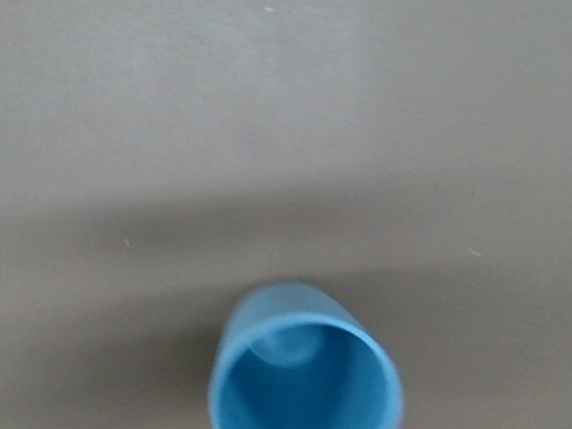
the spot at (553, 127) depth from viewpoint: 35.3 cm
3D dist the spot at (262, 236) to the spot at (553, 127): 16.8 cm
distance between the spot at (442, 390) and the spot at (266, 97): 20.1 cm
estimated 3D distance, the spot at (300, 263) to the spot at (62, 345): 14.6 cm
